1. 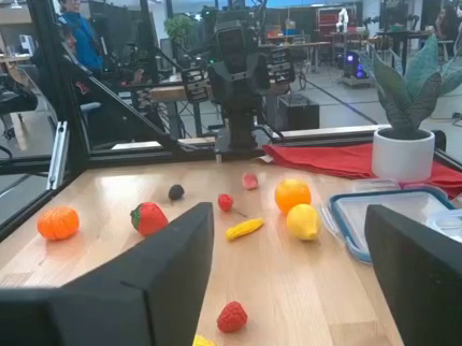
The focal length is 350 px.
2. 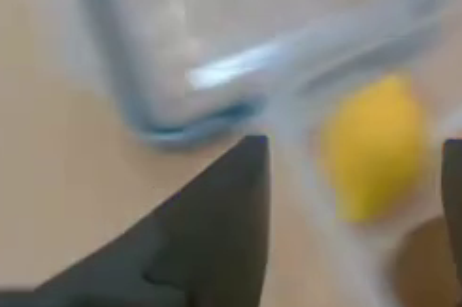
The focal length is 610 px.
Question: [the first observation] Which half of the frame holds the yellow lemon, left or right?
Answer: right

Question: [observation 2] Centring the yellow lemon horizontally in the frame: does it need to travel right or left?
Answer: left

